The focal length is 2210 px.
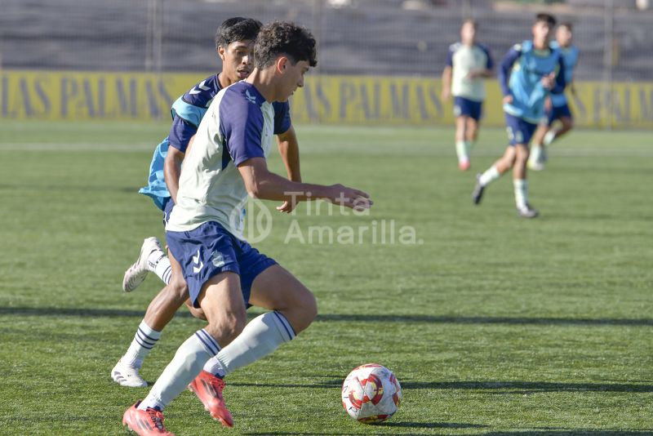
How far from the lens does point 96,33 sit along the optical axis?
6931cm

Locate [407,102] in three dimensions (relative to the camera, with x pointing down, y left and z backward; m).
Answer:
(-3.20, -2.25, -61.19)

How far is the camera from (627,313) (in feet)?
45.2

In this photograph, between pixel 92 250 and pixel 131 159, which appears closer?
pixel 92 250

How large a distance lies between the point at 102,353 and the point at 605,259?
307 inches

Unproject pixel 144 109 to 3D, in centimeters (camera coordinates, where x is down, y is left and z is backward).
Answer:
(-292, 486, -5916)

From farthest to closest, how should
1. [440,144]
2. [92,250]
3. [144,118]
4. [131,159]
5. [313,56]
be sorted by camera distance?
1. [144,118]
2. [440,144]
3. [131,159]
4. [92,250]
5. [313,56]

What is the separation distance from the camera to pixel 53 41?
69312 millimetres

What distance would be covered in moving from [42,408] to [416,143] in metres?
39.3

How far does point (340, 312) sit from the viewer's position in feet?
45.1

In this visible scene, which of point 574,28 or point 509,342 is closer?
point 509,342

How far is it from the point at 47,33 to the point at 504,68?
46065 millimetres

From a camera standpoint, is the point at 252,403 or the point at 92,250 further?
the point at 92,250

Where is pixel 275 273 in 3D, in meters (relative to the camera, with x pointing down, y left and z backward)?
(0.22, 0.20, -8.81)

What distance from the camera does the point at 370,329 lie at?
12734mm

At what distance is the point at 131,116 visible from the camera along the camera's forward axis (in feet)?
193

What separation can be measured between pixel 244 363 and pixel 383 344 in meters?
3.25

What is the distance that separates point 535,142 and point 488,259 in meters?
17.9

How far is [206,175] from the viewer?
8.62m

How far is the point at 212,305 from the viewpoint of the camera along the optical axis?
8.30m

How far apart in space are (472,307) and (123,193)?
1391 cm

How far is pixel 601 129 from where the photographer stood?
6069cm

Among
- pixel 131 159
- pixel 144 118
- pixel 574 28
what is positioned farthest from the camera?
pixel 574 28
